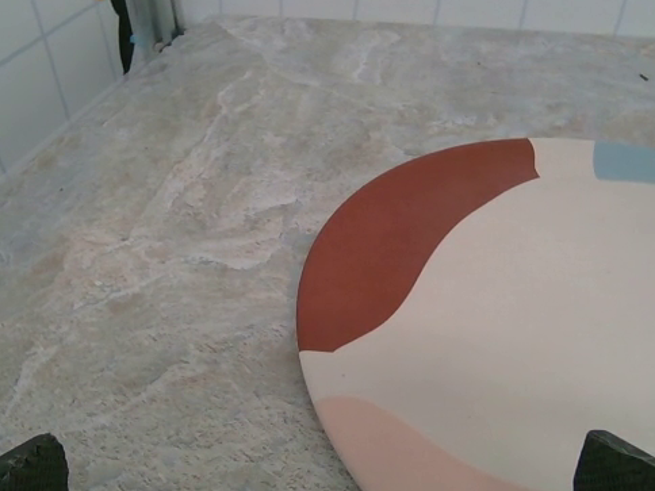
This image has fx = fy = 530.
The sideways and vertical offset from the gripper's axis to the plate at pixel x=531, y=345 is 7.6 cm right and 3.4 cm down.
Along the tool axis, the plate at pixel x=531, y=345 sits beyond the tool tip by 8.7 cm.
